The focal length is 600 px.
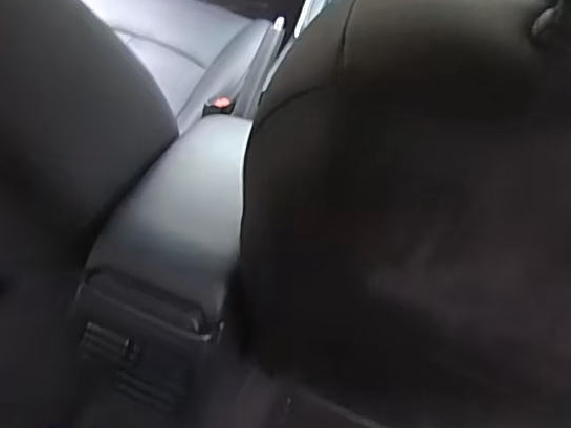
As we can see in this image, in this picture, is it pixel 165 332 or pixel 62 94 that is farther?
pixel 165 332

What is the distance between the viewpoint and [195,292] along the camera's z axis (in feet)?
2.121

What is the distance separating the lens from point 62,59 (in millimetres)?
568

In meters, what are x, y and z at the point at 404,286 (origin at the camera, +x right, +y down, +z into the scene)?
(0.065, 0.037, 0.331)

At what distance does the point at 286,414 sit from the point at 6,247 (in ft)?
1.755

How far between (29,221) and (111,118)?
1.005 ft

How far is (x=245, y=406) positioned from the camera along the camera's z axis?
0.940 m

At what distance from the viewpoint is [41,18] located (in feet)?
1.726

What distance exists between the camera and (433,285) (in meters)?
0.321

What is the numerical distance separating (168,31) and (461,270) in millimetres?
987

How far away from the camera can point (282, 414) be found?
3.167 feet

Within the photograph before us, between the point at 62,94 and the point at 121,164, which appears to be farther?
the point at 121,164

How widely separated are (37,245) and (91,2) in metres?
0.500

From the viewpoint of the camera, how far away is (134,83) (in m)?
0.661

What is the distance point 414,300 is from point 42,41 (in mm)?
420

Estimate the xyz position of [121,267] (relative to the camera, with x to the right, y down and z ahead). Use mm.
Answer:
(-174, 52, 645)

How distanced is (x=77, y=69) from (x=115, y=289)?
235mm

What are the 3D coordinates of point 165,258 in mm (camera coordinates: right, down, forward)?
(-129, 44, 649)

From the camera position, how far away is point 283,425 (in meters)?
0.963

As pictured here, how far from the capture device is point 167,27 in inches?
45.39
